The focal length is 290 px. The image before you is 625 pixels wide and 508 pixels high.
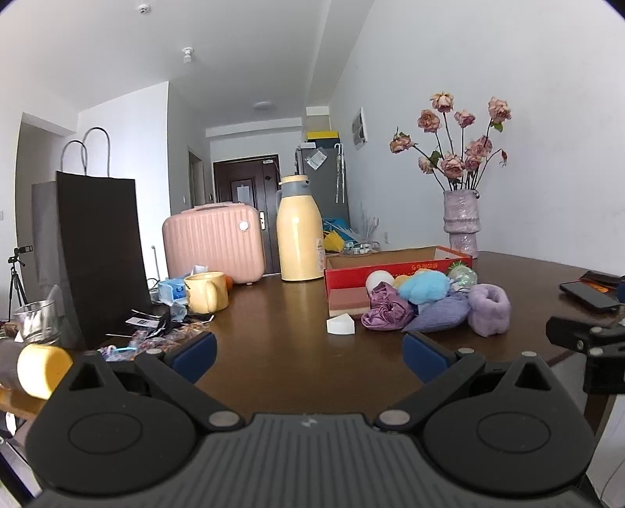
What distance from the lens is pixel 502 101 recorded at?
0.647 m

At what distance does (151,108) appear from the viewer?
8.501 ft

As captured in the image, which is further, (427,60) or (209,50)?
(209,50)

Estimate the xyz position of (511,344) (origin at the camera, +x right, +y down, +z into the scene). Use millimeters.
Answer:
(260, 107, 303)

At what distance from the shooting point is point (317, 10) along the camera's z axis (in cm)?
173.7

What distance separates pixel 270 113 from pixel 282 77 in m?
1.235

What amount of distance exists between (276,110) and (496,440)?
470.9 cm

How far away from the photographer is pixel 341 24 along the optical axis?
1.877m

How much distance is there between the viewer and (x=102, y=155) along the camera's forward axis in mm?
2581

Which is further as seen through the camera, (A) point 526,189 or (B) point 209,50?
(B) point 209,50

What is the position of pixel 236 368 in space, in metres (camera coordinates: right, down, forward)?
(-0.096, 0.136, 0.345)

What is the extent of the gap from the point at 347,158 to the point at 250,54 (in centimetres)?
161.7

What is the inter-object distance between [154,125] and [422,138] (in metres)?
2.740

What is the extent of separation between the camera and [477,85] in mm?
889

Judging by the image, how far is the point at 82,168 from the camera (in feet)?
8.386

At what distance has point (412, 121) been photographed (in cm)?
153.6

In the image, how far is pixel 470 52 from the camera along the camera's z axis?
2.775ft

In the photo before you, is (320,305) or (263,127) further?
(263,127)

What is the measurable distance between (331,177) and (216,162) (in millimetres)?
2555

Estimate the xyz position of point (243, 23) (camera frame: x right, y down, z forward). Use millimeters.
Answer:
(-580, -2035, 1828)

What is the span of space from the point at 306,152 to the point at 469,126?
8.355ft

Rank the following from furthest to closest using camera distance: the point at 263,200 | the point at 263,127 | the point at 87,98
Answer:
the point at 263,200 → the point at 263,127 → the point at 87,98

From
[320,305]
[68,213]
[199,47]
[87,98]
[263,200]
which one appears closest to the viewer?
[68,213]
